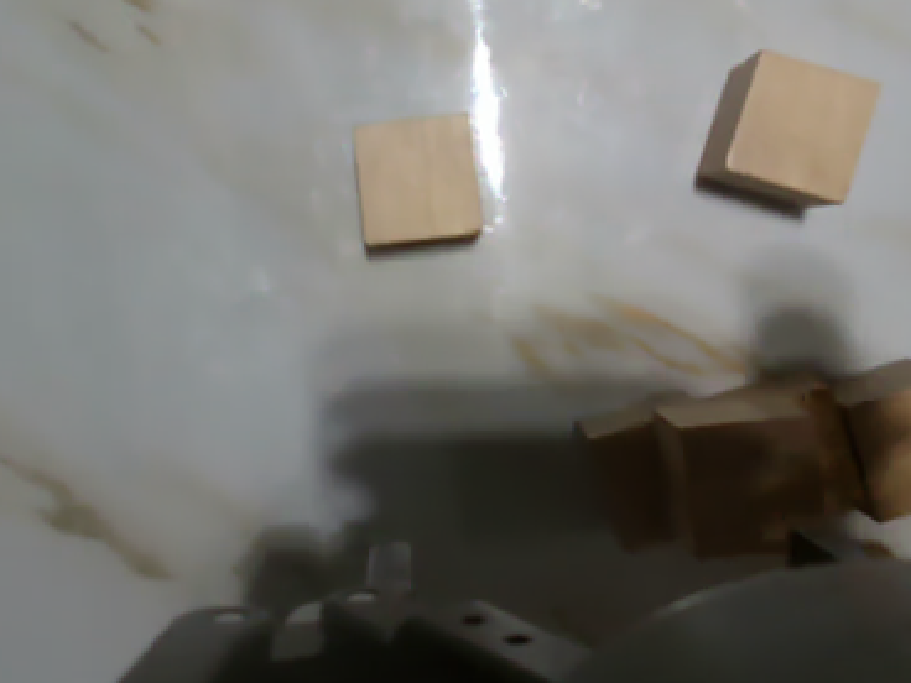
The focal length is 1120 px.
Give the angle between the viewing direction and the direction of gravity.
About 5°
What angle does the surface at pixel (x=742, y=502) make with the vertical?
About 74°
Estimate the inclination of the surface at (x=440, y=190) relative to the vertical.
About 87°
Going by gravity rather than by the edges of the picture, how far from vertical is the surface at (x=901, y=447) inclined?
About 89°
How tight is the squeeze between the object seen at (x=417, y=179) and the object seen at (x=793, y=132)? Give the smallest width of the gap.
About 0.056m
